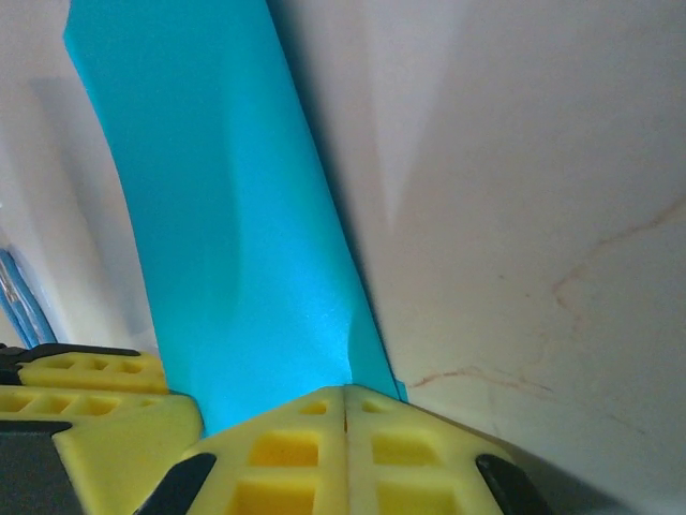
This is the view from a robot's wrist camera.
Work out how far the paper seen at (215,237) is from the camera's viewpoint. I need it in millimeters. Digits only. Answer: 104
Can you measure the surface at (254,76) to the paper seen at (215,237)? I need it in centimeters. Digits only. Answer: 4.3
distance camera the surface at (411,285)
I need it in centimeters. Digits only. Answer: 7.0
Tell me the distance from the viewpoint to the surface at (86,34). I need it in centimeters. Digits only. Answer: 11.5
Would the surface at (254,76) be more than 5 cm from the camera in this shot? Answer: yes
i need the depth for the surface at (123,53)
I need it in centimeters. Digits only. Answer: 10.4
